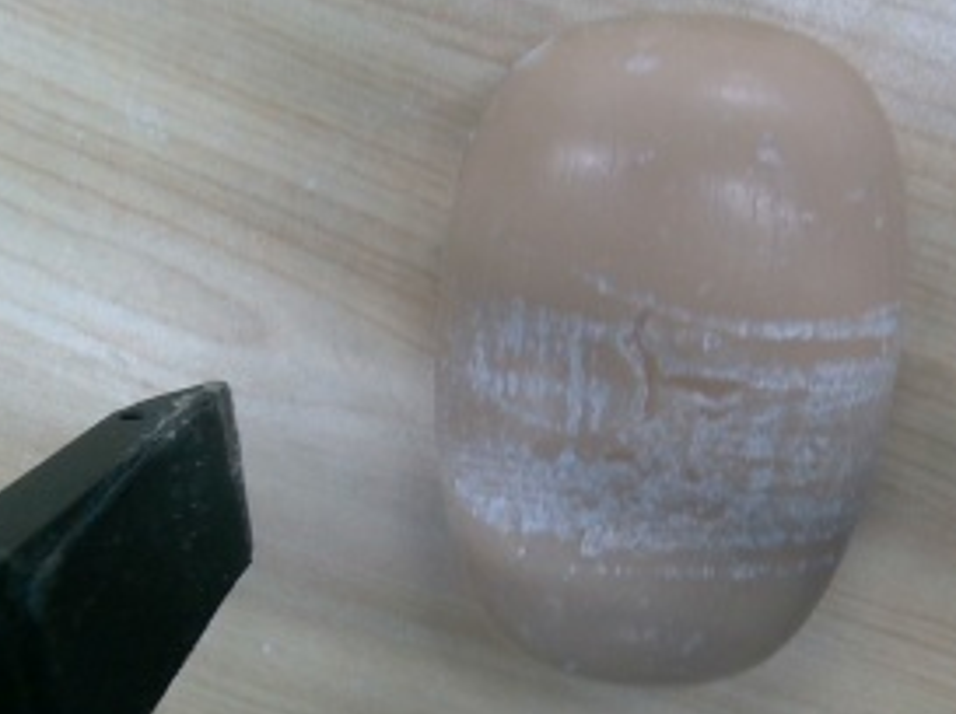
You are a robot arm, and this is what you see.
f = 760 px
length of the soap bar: 8.2 cm
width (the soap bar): 5.4 cm
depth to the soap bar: 7.4 cm
